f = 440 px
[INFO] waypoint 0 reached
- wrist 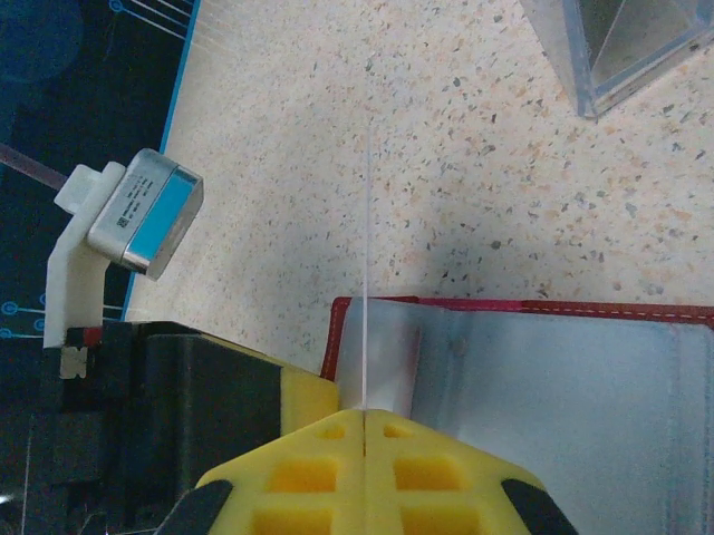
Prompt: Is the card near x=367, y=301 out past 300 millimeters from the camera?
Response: No.

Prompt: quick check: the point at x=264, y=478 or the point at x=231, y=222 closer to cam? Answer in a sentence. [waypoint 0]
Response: The point at x=264, y=478 is nearer the lens.

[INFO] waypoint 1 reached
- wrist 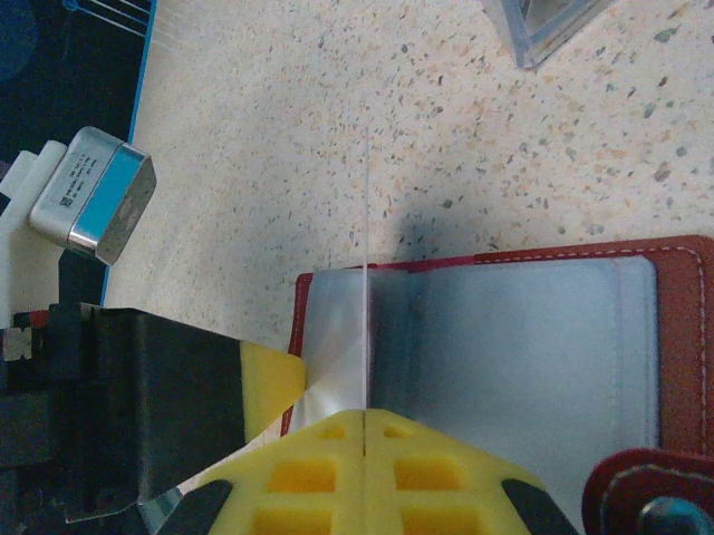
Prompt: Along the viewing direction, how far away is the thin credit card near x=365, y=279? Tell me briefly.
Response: 148 millimeters.

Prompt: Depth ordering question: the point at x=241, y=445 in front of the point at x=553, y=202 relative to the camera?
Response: No.

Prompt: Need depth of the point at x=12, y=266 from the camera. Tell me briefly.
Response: Roughly 136 millimeters.

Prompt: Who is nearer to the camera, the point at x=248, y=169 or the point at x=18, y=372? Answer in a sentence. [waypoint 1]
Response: The point at x=18, y=372 is closest.

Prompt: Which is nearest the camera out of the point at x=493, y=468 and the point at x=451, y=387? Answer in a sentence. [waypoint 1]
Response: The point at x=493, y=468 is closest.

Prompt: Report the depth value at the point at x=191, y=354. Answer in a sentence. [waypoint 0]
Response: It's about 143 millimeters away.

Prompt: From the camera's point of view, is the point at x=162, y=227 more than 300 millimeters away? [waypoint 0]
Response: No.

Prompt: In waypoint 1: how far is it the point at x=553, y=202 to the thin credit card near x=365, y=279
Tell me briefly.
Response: About 63 millimeters, straight-line.

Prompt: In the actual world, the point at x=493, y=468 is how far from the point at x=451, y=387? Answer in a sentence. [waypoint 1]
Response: The distance is about 62 millimeters.

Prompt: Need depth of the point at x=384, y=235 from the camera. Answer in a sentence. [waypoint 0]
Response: The camera is 196 millimeters from the point at x=384, y=235.

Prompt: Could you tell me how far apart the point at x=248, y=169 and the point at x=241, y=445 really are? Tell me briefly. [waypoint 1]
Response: 182 millimeters or so.

